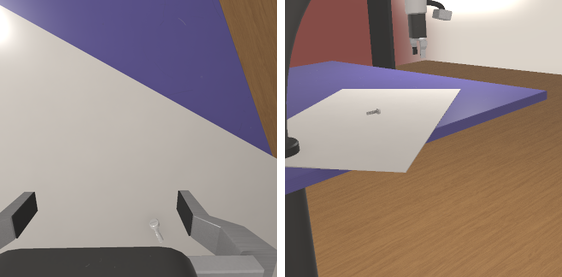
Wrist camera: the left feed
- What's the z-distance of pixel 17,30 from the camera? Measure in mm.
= 181
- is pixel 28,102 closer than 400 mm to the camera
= yes
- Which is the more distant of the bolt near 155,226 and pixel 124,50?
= bolt near 155,226
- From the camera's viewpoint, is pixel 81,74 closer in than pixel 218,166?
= yes
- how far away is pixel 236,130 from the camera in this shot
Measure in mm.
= 245
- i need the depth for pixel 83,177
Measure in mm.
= 235
